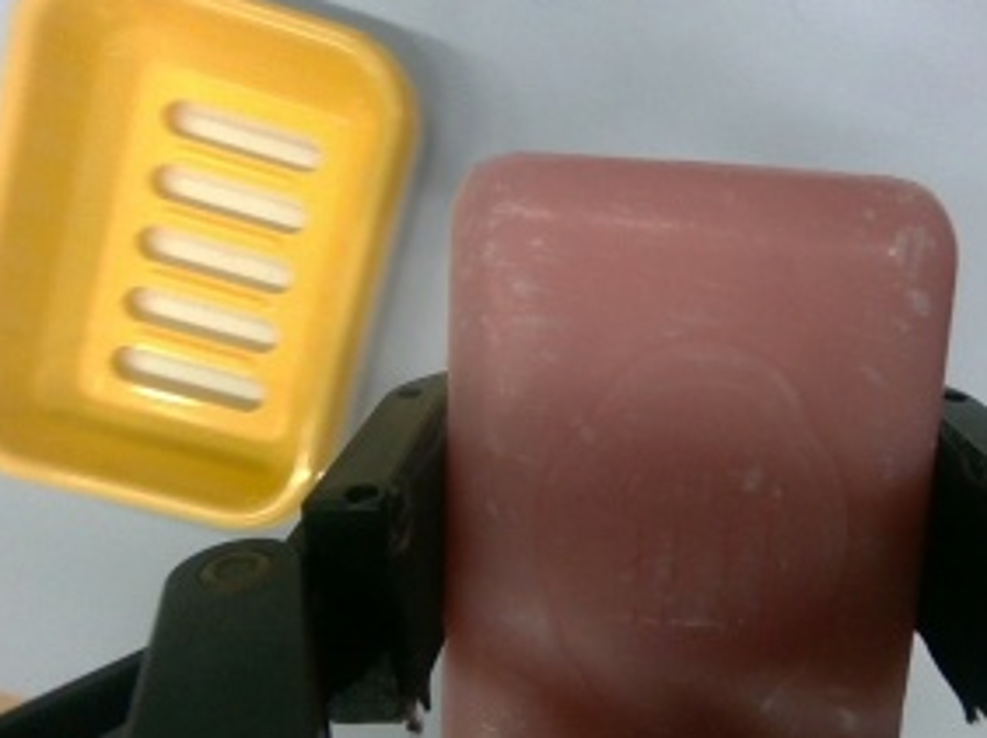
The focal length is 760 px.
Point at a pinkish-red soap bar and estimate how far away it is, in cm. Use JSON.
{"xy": [694, 410], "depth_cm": 6.7}
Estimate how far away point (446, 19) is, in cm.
21.6
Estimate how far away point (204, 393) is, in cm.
21.5
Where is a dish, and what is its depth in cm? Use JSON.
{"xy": [176, 239], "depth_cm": 20.8}
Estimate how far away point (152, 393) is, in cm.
21.3
